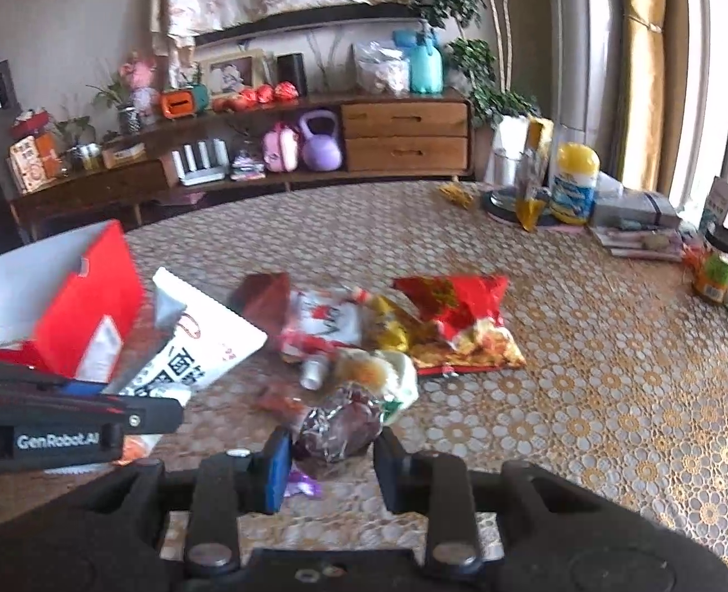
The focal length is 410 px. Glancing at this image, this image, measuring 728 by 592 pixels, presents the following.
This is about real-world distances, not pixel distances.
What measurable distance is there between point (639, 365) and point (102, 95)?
7.946 ft

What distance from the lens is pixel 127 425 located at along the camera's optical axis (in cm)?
13.5

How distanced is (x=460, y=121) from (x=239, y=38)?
3.614ft

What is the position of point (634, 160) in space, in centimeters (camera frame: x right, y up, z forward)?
(107.3, 56.1, 132.9)

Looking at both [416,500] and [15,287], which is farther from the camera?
[15,287]

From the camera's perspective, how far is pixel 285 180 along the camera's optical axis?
5.823 feet

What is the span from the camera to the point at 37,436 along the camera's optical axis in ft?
0.301

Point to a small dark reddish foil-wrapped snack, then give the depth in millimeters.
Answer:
(338, 427), 131 millimeters

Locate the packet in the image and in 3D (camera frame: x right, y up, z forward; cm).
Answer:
(199, 349), at (-8.3, -2.6, 19.6)

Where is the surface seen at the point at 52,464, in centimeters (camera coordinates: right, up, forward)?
(-9.7, -5.0, 9.4)

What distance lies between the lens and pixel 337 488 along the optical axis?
25.4cm

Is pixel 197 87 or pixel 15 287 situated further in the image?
pixel 197 87

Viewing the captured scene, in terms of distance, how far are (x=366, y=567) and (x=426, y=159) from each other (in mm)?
1750

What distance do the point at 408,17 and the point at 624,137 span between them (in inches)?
40.40

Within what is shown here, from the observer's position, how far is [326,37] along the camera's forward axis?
1.689 metres

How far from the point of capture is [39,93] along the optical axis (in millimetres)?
1728

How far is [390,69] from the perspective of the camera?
1.498 meters

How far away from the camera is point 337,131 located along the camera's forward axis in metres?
1.660

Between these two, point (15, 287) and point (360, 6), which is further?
point (360, 6)
